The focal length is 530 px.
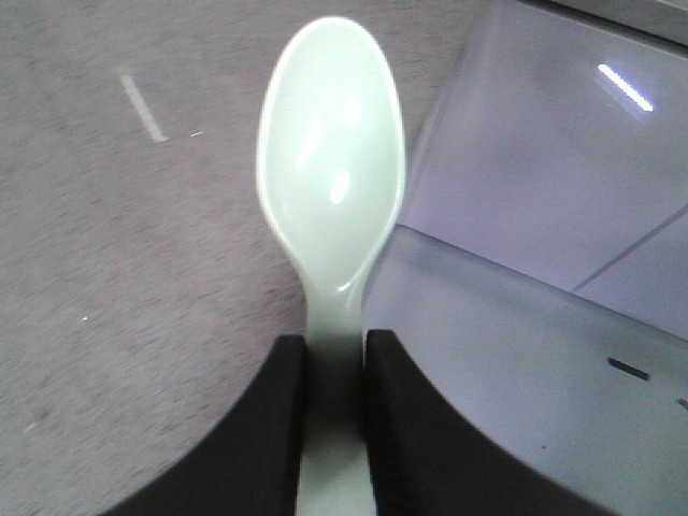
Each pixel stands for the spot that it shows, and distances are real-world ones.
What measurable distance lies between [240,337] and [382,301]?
34.99 inches

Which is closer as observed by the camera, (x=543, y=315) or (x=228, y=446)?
(x=228, y=446)

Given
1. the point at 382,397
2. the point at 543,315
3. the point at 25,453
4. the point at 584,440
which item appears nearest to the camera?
the point at 382,397

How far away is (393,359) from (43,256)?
1.451 feet

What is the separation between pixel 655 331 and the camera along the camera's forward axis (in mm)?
1243

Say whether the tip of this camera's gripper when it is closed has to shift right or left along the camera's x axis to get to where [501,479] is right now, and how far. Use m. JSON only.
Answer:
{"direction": "right", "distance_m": 0.020}

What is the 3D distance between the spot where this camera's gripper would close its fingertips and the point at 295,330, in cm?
31.3

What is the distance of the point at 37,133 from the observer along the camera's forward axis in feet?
1.704

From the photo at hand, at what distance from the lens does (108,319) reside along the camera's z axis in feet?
1.416

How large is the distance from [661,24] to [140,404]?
25.87 inches

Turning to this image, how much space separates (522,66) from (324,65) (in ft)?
2.192

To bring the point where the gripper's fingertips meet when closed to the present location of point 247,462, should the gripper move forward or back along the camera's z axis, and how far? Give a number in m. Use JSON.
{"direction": "back", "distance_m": 0.051}

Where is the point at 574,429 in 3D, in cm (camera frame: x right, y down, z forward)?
(52.7, 42.5, 117.0)

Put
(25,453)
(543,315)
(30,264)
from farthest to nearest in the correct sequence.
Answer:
(543,315) → (30,264) → (25,453)

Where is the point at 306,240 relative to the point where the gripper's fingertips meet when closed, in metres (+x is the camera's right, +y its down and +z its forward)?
(-0.006, -0.029, 0.001)

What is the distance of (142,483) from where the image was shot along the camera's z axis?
0.377m

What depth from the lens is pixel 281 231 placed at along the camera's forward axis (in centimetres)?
12.2

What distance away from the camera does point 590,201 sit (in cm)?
87.1

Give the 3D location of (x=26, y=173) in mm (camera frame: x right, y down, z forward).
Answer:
(-286, -58, 498)

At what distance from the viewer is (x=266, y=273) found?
1.474ft

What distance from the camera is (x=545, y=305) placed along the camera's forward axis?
1.270 m

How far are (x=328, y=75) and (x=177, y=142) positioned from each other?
16.55 inches

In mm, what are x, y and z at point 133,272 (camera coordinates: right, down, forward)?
(-169, 31, 450)

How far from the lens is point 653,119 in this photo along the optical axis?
0.701 metres

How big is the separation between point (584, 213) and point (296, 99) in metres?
0.891

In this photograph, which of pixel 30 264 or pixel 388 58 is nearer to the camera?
pixel 30 264

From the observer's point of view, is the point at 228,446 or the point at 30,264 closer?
the point at 228,446
